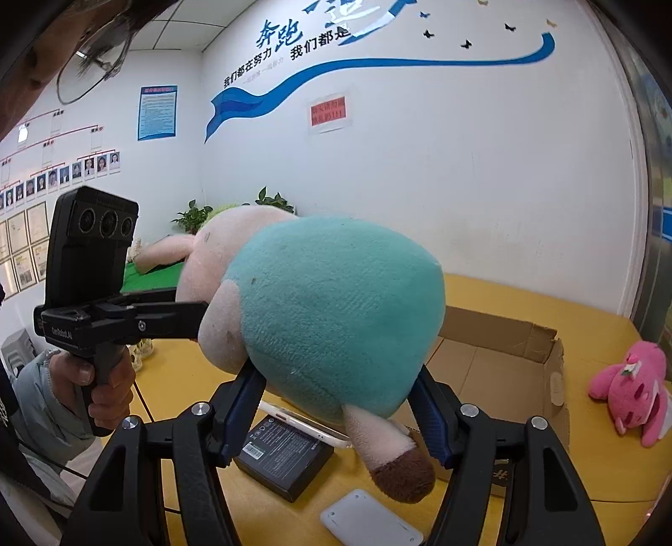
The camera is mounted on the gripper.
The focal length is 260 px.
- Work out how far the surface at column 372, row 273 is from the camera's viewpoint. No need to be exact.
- 9 centimetres
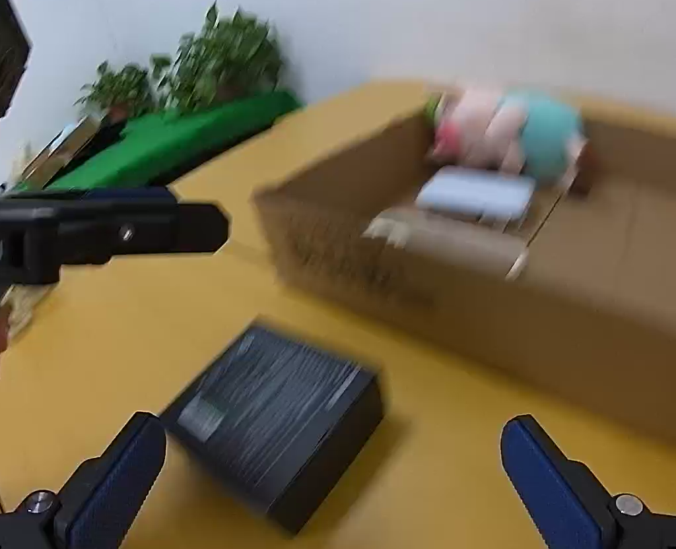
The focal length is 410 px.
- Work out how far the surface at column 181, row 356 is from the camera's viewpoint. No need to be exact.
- 32 centimetres
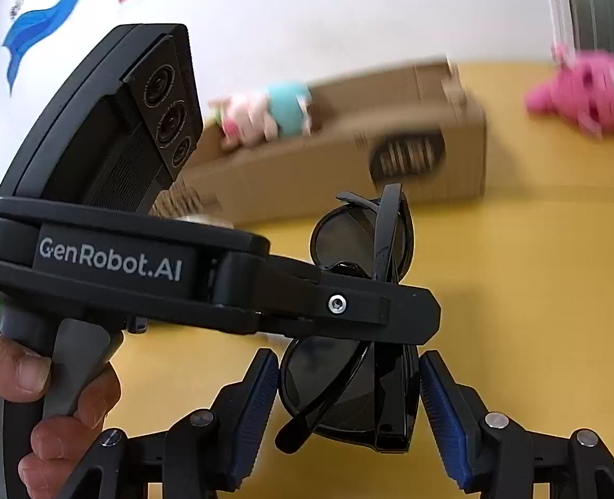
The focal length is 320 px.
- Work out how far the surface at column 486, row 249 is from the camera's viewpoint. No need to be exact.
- 23 centimetres
